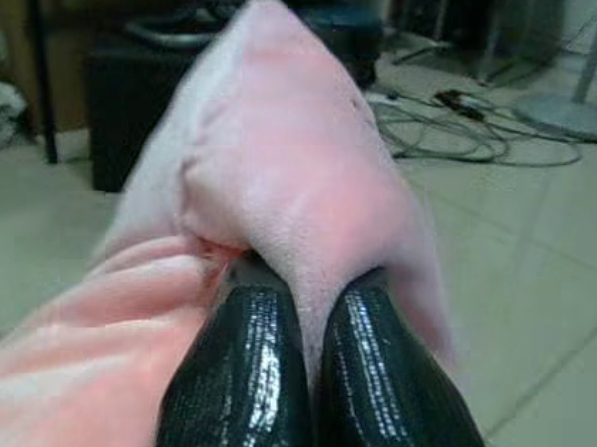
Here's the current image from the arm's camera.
Are the camera and the spot at (315, 123) more than 50 millimeters apart? Return a boolean. True
Are the camera and the spot at (22, 444) more than 200 millimeters apart? Return a boolean. False
Are the camera and the spot at (0, 148) more than 2000 millimeters apart? Return a boolean. False
Are the camera and the spot at (250, 298) more than 50 millimeters apart? Return a boolean. True
Are the camera and the spot at (220, 329) more than 100 millimeters apart? Return a boolean. False
Are the camera and the spot at (412, 336) more than 120 millimeters apart? Return a boolean. False
Work out how far the spot at (304, 275) is from the camera's viewpoint. Approx. 79 millimeters.
